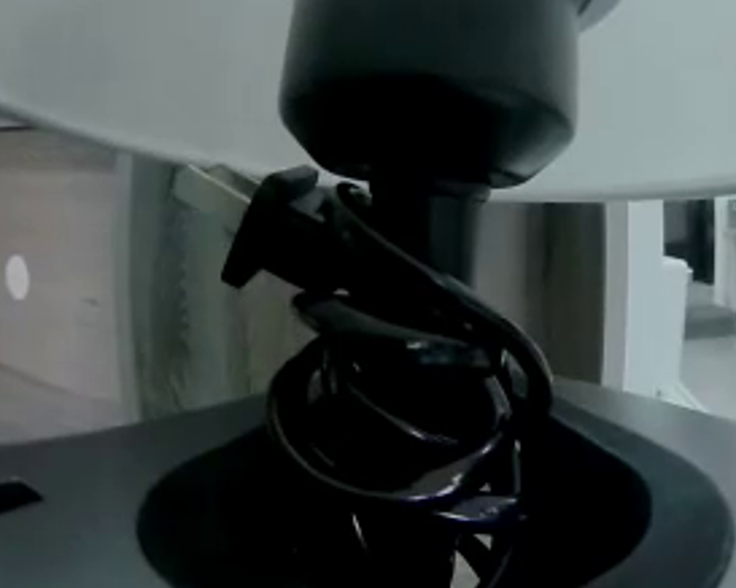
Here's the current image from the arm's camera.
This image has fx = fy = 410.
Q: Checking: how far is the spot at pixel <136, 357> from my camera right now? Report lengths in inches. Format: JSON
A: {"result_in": 9.4}
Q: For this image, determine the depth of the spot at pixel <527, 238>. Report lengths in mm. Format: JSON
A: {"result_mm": 301}
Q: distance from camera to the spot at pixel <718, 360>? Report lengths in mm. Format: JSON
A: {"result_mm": 2002}
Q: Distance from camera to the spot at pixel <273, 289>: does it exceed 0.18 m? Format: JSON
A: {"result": true}
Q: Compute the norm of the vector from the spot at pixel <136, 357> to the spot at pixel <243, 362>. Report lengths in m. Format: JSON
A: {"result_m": 0.117}
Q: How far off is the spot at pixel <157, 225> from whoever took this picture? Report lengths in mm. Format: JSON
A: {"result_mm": 242}
